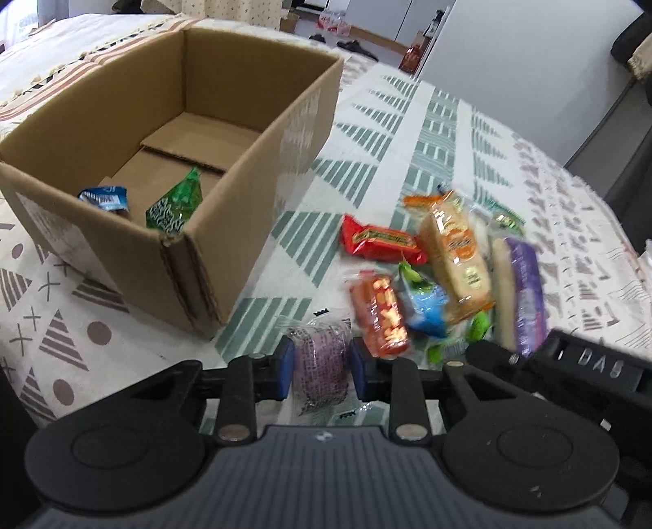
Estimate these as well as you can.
Tell me how far into the scene the spot at pixel 274,193 sits, measured from the camera. Give it in metres. Digits only. Answer: 0.151
What's the depth of the spot at pixel 355,258 in this frame? Give it in metres. Digits only. Answer: 0.214
What's the distance between the spot at pixel 91,329 and the spot at pixel 274,193? Give it in metres. Digits only. Answer: 0.138
Check whether the distance from the camera to the spot at pixel 75,272 is below 0.3 metres. Answer yes or no. Answer: yes
Is the spot at pixel 299,315 at less than 0.11 metres from the camera? Answer yes or no. Answer: no
